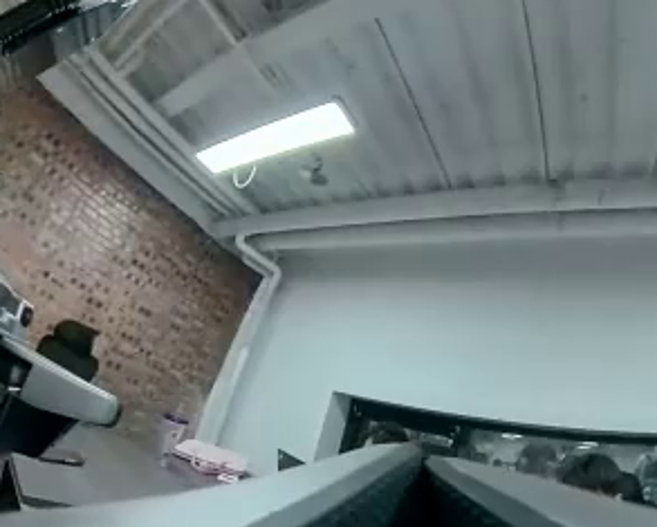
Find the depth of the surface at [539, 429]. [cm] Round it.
155 centimetres.
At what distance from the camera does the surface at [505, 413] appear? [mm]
1691 millimetres.
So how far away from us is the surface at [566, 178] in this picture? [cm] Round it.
179 centimetres.
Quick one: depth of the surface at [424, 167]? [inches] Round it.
87 inches.
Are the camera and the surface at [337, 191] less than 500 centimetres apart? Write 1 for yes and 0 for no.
1
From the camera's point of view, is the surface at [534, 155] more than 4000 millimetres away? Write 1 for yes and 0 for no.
0
